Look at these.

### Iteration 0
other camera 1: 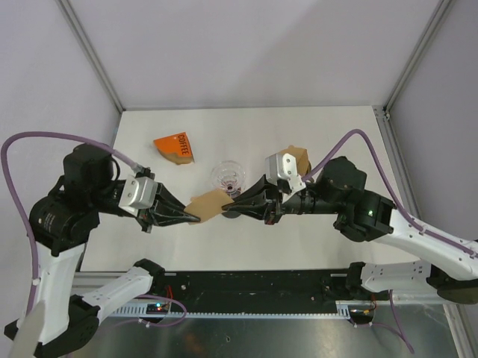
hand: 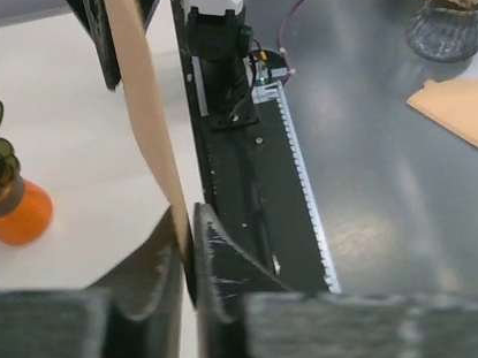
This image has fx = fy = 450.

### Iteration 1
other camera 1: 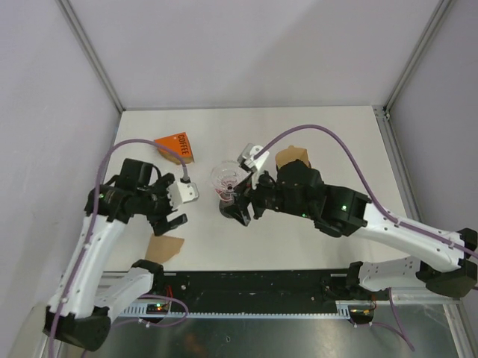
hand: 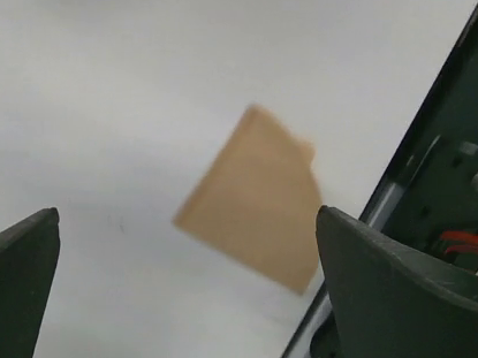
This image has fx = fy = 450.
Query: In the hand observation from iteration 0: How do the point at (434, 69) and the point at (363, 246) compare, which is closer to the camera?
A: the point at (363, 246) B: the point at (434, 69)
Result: A
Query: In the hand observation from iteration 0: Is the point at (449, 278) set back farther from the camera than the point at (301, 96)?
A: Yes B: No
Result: B
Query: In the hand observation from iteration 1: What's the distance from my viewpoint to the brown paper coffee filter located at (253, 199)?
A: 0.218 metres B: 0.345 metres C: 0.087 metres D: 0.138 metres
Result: B
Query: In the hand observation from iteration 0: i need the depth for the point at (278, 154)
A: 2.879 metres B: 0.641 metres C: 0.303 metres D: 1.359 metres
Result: B
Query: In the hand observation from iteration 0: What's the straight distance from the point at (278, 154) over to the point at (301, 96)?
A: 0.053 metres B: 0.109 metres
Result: B
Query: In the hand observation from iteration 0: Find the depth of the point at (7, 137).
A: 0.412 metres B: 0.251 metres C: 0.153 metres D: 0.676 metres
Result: D
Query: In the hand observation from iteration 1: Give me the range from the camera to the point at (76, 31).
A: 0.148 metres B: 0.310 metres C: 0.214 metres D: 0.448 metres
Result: B
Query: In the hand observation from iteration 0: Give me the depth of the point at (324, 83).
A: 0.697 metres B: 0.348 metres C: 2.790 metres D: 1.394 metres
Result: A
